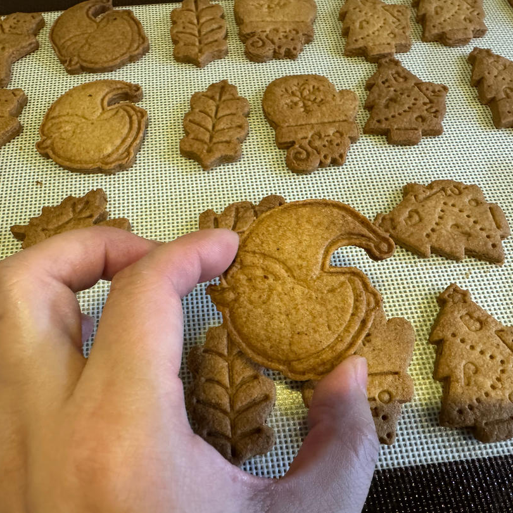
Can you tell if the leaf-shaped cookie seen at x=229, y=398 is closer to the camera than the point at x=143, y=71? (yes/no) Yes
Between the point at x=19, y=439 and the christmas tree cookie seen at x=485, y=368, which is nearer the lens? The point at x=19, y=439
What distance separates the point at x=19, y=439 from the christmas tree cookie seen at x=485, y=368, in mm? Approx. 157 mm
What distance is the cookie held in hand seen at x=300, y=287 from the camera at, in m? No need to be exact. Approx. 0.22 m
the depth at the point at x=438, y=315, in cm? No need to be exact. Approx. 24 cm
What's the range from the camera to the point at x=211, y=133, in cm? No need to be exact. Approx. 28 cm
